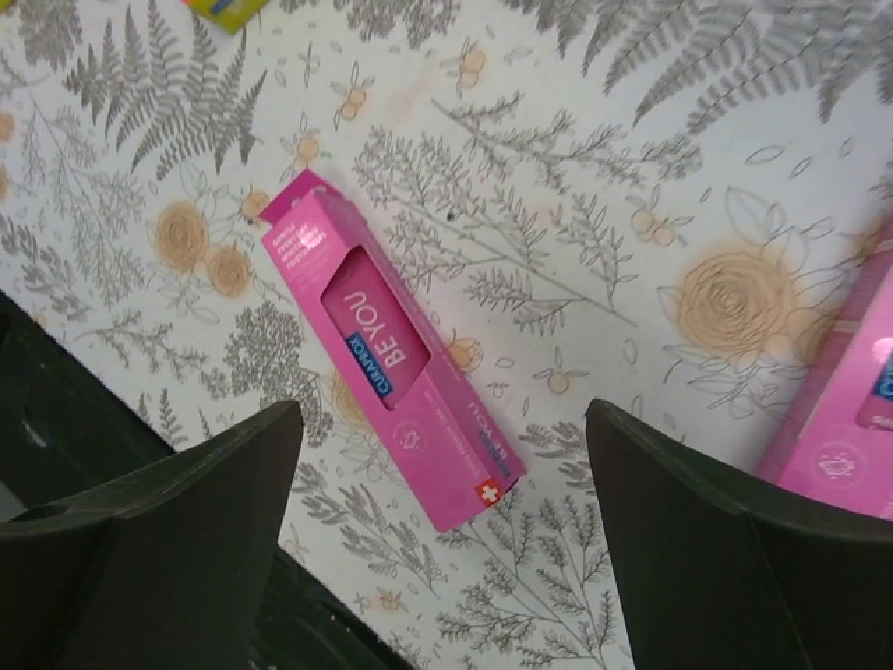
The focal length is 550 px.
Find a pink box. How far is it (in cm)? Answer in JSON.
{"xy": [451, 452], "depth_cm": 22.8}
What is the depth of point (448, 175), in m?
0.255
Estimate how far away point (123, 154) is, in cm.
32.8
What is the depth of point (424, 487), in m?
0.234
